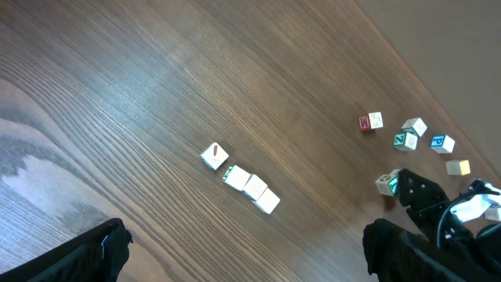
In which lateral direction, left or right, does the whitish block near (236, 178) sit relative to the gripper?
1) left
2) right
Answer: 1)
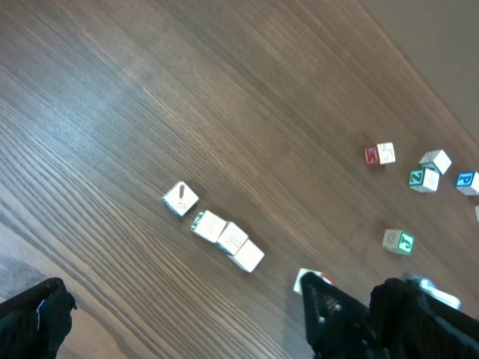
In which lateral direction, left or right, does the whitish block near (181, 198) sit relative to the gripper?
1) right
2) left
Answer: 2)
